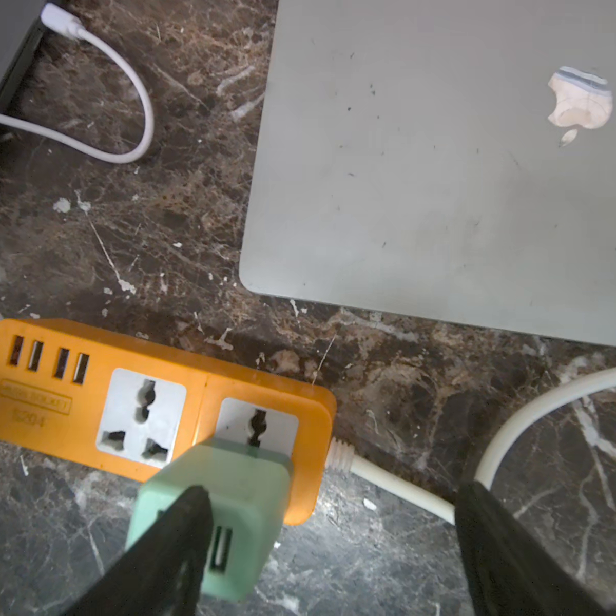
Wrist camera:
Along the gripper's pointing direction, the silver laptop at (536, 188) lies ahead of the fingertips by 4.2 inches.
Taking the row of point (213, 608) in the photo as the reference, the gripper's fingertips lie above it.
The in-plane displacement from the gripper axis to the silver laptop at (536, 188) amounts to 3.7 inches to the right and 2.4 inches up.
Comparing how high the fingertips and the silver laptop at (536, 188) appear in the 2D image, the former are lower.
